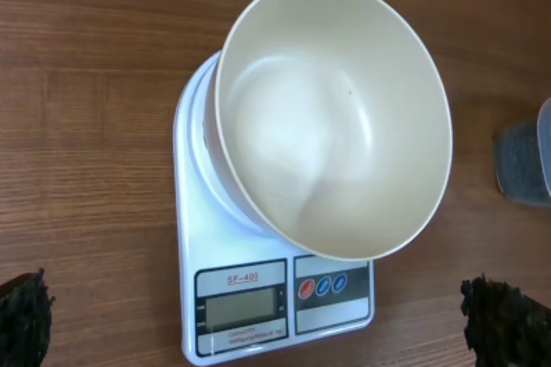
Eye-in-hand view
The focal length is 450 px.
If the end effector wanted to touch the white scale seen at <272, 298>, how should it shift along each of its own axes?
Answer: right 0.003 m, down 0.161 m and forward 0.160 m
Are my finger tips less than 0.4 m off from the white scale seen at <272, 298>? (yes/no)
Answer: yes
